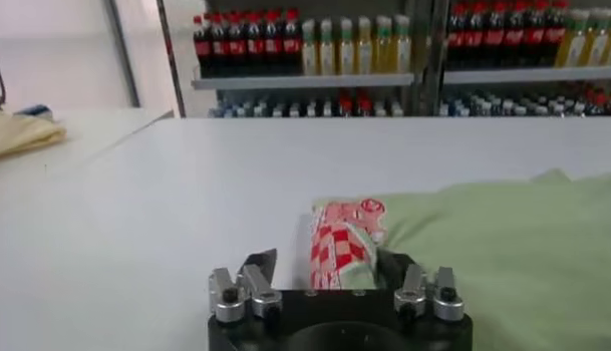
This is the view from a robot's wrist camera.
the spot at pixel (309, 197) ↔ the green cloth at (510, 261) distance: 18 cm
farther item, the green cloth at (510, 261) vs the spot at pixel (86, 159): the spot at pixel (86, 159)
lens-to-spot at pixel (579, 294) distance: 21 cm
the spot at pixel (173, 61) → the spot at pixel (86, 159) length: 94 cm
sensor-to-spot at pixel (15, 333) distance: 20 cm
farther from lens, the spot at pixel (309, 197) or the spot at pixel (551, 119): the spot at pixel (551, 119)
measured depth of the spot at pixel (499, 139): 45 cm
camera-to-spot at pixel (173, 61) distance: 126 cm
